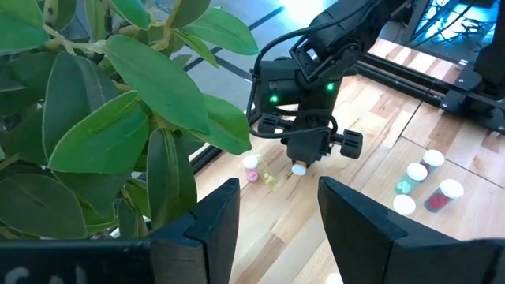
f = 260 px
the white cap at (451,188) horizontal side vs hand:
Right
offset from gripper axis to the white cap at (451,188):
Right: 0.266 m, then down: 0.124 m
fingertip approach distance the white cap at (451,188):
0.219 m
